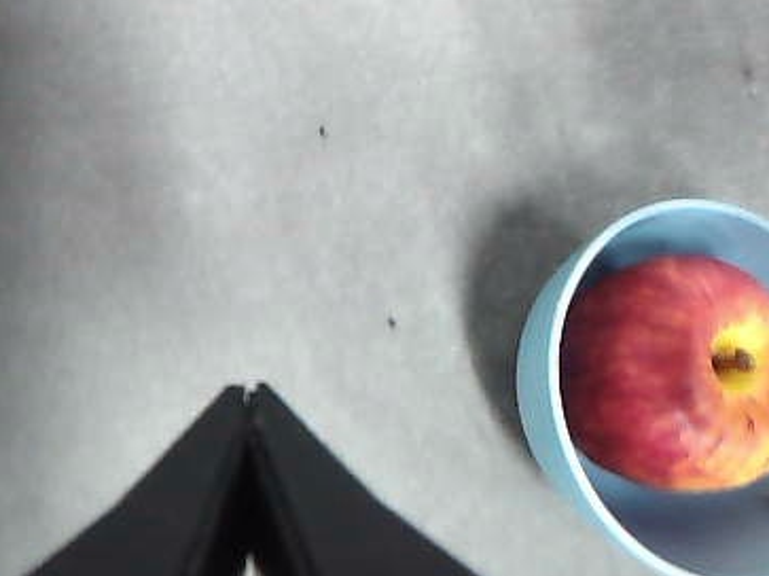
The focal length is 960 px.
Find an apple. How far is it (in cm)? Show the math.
Location: (681, 356)
Edges: (684, 257), (684, 490)
Apparent span = 490 - 257 = 233 px
Actual span: about 7.3 cm
Depth = focal length * actual span / apparent span = 960 * 7.3 / 233 = 30.1 cm
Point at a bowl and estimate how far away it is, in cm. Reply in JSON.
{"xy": [723, 543], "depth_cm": 31.5}
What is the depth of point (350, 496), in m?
0.097
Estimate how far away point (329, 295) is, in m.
0.337
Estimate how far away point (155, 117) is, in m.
0.335
